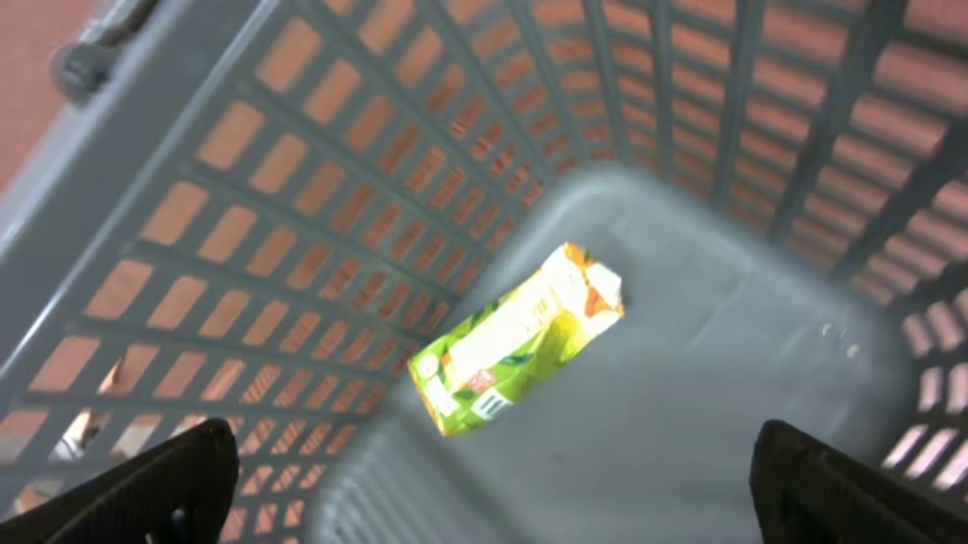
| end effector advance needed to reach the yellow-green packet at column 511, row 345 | 16.8 cm. |
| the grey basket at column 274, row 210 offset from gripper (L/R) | Left 9.0 cm. |
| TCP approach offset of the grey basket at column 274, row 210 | 13.0 cm. |
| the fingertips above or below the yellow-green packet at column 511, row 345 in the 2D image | Below. |
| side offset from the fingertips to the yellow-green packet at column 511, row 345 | Right 1.6 cm. |
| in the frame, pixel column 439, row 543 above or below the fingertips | Below. |
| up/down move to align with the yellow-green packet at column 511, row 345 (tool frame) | Down 9.1 cm. |
